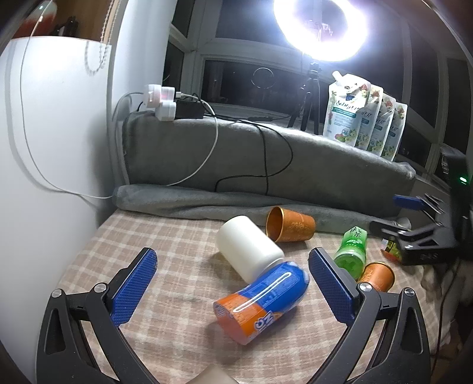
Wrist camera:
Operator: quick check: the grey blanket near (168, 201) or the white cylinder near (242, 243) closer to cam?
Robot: the white cylinder
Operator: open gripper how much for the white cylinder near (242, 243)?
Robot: approximately 0.066 meters
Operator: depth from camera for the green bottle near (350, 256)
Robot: approximately 0.242 meters
